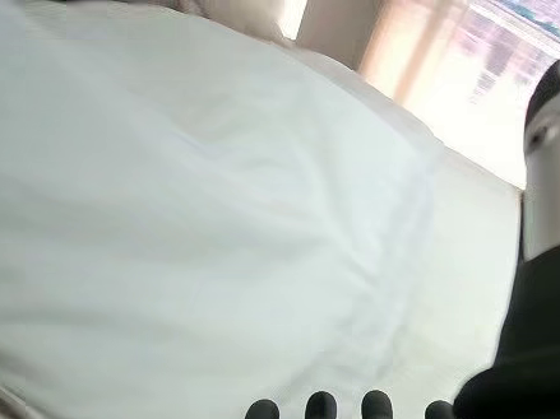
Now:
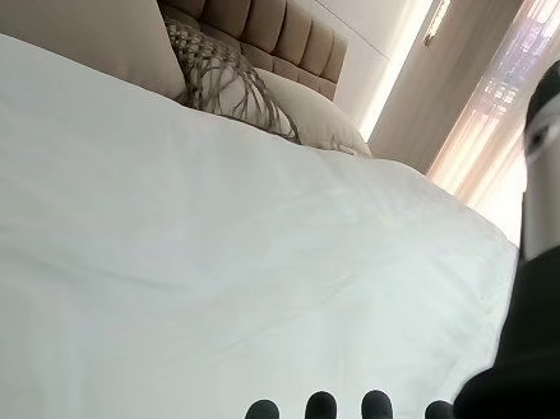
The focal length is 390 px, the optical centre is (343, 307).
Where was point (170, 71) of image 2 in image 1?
out of view
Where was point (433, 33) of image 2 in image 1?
out of view
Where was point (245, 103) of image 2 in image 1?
out of view
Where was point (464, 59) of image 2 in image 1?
out of view
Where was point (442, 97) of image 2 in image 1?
out of view
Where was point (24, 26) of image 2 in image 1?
out of view
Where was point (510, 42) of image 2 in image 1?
out of view
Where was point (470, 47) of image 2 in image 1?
out of view
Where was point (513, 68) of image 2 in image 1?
out of view
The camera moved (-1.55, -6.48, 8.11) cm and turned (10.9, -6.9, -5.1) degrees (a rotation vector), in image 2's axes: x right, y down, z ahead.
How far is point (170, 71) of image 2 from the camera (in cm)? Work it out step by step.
Same point in image 1: out of view, so can't triangulate
Depth ≈ 94.2 cm
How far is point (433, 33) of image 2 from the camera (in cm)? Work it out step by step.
Same point in image 1: out of view, so can't triangulate
Depth ≈ 247.2 cm
